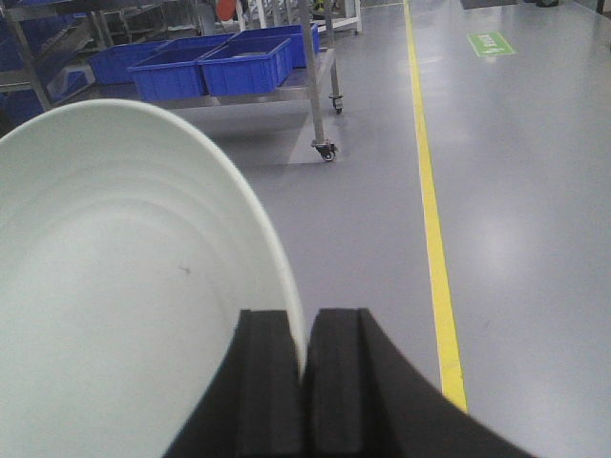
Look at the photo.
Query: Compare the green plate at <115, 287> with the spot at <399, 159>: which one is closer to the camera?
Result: The green plate at <115, 287> is closer to the camera.
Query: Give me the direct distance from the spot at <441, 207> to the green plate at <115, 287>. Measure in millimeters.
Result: Close to 1857 millimeters.
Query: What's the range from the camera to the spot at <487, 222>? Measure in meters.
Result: Maybe 1.81 meters.
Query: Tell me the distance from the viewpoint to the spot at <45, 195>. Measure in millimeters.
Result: Around 174 millimeters.
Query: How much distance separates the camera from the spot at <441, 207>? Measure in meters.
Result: I'd estimate 1.92 meters.
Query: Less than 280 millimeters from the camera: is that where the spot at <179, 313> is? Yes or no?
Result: yes
